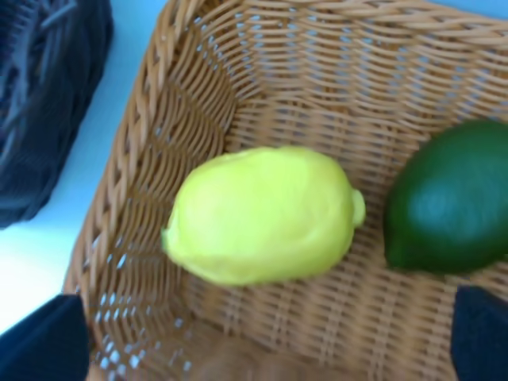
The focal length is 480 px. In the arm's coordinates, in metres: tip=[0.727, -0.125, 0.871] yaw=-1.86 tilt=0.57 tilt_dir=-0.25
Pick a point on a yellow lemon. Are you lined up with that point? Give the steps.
Yellow lemon: at (262, 214)
Where the gripper would land: (269, 296)
Error right in the picture ≈ -0.003 m
Error up in the picture ≈ 0.034 m
Picture right, in the arm's axes = (cos(yaw), sin(yaw)) = (cos(-1.86), sin(-1.86)) = (-0.285, -0.958)
Picture up, in the arm's axes = (-sin(yaw), cos(yaw)) = (0.958, -0.285)
Move = error right × picture right + error up × picture up = -0.003 × (-0.285, -0.958) + 0.034 × (0.958, -0.285) = (0.033, -0.007) m
Target = tip + move = (0.727, -0.125) + (0.033, -0.007) = (0.760, -0.132) m
Distance to move = √(0.033² + (-0.007)²) = 0.034 m
Lined up (within 0.02 m)? 0.034 ≥ 0.02, so no
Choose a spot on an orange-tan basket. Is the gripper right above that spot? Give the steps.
Orange-tan basket: at (352, 79)
Where the gripper would land: (269, 296)
Error right in the picture ≈ 0.042 m
Error up in the picture ≈ 0.107 m
Picture right, in the arm's axes = (cos(yaw), sin(yaw)) = (cos(-1.86), sin(-1.86)) = (-0.285, -0.958)
Picture up, in the arm's axes = (-sin(yaw), cos(yaw)) = (0.958, -0.285)
Move = error right × picture right + error up × picture up = 0.042 × (-0.285, -0.958) + 0.107 × (0.958, -0.285) = (0.091, -0.071) m
Target = tip + move = (0.727, -0.125) + (0.091, -0.071) = (0.818, -0.196) m
Distance to move = √(0.091² + (-0.071)²) = 0.115 m
Lined up (within 0.02 m)? 0.115 ≥ 0.02, so no
